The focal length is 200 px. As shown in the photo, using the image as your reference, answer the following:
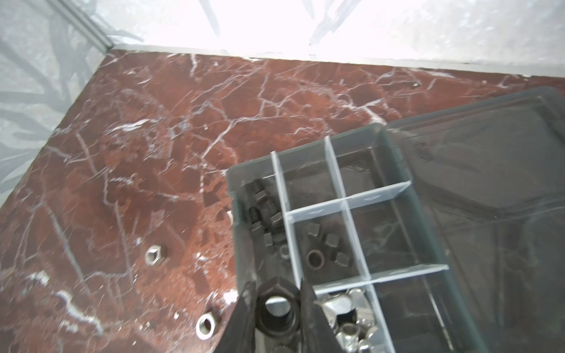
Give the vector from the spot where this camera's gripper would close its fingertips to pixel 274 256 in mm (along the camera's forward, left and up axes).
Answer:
(158, 0, -43)

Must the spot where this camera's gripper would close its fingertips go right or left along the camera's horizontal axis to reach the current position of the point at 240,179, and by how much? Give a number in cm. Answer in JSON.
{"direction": "left", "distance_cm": 4.7}

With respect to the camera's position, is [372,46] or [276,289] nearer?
[276,289]

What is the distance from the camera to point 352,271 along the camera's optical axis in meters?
0.23

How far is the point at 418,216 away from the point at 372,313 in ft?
0.33

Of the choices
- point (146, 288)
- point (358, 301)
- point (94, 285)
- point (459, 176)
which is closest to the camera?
point (358, 301)

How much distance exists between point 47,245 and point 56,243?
2.0cm

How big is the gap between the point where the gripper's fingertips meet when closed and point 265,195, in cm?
16.9

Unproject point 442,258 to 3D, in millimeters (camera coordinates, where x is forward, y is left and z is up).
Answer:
(173, -146, -66)

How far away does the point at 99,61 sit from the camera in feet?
1.88

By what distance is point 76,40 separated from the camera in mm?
520

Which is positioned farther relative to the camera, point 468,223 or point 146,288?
point 146,288

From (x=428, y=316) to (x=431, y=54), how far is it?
1.115 ft

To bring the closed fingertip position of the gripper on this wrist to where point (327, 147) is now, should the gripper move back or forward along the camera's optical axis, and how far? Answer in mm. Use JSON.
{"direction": "forward", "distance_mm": 142}

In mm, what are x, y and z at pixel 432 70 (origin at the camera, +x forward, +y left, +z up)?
(292, -232, 148)

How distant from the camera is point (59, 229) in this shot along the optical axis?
0.36 m

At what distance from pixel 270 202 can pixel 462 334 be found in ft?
0.69

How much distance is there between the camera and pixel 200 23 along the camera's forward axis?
41.2 cm

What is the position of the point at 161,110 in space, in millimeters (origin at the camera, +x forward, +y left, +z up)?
(399, 226, 125)

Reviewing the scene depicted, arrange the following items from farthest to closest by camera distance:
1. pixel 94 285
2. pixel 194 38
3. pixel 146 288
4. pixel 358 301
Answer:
pixel 194 38 > pixel 94 285 > pixel 146 288 > pixel 358 301

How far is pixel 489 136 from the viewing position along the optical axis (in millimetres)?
237

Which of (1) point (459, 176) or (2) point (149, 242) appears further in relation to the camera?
(2) point (149, 242)

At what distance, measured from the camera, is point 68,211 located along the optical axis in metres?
0.37

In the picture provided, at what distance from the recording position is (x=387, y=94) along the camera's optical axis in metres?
0.29

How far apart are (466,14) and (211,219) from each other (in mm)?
430

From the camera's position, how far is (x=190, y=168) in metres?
0.33

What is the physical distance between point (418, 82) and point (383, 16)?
10.3 cm
